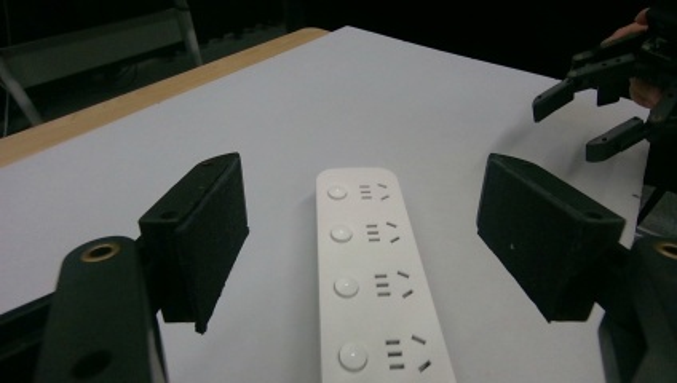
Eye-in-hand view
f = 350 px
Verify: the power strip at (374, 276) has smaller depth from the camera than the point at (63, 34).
yes
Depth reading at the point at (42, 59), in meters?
1.338
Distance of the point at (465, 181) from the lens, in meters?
0.336
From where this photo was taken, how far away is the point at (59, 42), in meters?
1.349
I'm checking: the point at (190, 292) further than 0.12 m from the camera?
no
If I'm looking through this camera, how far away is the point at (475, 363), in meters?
0.208
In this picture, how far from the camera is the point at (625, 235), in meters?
0.283
